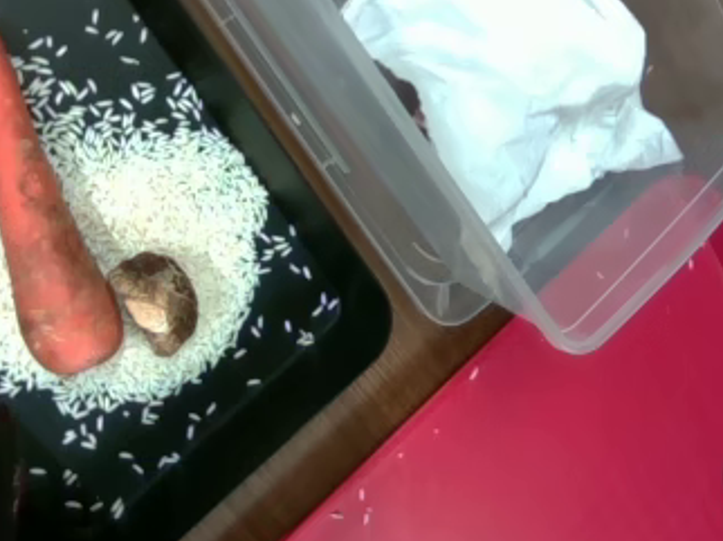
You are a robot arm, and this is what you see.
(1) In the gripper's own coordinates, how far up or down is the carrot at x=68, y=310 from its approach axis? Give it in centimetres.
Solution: down: 9.7 centimetres
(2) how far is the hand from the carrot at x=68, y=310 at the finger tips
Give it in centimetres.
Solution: 22.3 centimetres
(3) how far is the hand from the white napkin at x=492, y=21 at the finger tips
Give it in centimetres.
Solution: 28.2 centimetres
